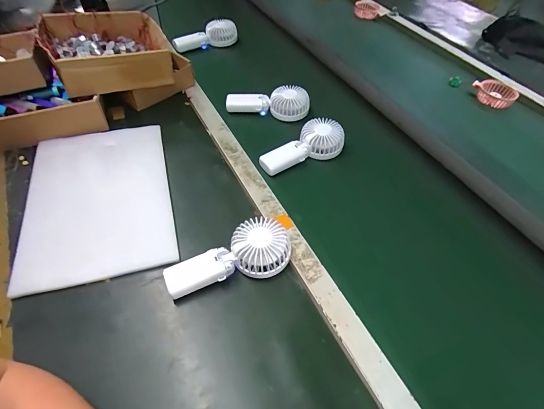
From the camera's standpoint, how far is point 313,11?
121.5 cm

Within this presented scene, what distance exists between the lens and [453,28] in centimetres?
103.2

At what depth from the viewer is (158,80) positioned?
25.67 inches

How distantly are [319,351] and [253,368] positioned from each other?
86 millimetres

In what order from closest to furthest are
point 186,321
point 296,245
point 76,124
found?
1. point 186,321
2. point 296,245
3. point 76,124

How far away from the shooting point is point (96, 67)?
56.6cm

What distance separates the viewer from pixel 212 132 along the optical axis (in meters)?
0.668

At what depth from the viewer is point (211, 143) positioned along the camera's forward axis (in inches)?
25.39

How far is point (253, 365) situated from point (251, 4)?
40.99 inches

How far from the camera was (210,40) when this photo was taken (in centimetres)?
88.2

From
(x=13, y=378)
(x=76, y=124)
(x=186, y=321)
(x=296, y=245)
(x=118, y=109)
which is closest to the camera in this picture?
(x=13, y=378)

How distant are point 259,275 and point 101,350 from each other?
0.716 feet

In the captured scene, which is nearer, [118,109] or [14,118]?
[14,118]

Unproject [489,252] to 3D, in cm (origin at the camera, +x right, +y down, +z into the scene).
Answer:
(47.5, 10.4, 70.0)

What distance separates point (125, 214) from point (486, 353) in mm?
801

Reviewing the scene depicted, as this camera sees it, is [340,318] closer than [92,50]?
Yes

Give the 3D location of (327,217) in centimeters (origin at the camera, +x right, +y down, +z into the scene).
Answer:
(11.7, 2.9, 68.2)

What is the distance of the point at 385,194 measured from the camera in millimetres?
672

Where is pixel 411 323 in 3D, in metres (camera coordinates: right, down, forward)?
(0.315, 0.269, 0.724)

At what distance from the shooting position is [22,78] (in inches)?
21.17

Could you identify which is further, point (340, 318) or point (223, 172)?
point (223, 172)

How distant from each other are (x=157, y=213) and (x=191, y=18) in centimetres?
54.7

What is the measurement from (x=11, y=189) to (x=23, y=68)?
0.661 ft
